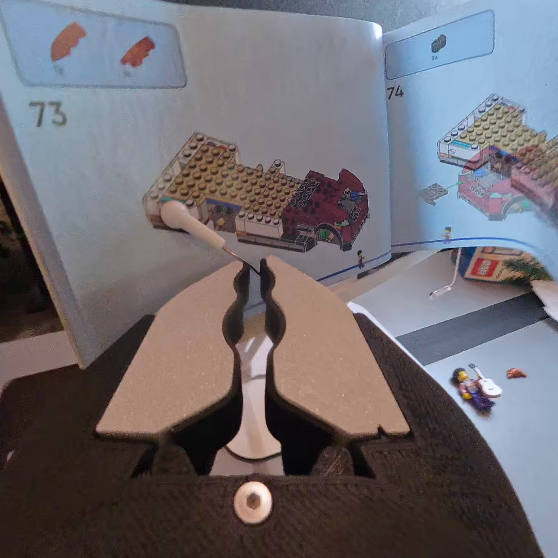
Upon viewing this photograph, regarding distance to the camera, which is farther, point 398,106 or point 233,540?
point 398,106

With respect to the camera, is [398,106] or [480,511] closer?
[480,511]

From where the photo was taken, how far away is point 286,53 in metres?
0.140

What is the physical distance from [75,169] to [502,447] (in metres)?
0.370

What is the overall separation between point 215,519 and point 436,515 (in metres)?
0.034

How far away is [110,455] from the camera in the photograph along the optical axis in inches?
2.24

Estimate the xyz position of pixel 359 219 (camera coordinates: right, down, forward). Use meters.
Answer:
(0.045, -0.034, 0.190)

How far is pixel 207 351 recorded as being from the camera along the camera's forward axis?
81 millimetres

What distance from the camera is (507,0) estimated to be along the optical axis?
6.72 inches

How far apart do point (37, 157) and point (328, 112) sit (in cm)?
12.8

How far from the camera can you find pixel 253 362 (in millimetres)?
337

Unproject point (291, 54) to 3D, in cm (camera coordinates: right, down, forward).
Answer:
(0.4, -9.8, 14.1)

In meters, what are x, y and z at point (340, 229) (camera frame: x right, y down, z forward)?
(0.033, -0.027, 0.182)

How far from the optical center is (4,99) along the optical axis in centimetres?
8.2

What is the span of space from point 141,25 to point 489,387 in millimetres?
377

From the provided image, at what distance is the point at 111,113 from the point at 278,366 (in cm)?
9.5

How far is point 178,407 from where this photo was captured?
66mm

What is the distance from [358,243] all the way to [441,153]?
2.96 inches

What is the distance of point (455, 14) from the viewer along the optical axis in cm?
18.0

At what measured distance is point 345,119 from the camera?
17.0cm
